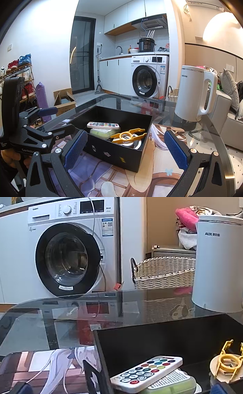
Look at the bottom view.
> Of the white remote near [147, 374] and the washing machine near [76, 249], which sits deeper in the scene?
The washing machine
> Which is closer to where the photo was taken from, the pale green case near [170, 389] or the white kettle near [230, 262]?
The pale green case
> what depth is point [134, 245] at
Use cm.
126.0 centimeters
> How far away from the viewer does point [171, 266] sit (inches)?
53.7 inches
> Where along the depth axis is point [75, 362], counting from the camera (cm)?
28.6 centimeters
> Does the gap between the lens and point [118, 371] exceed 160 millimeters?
Yes
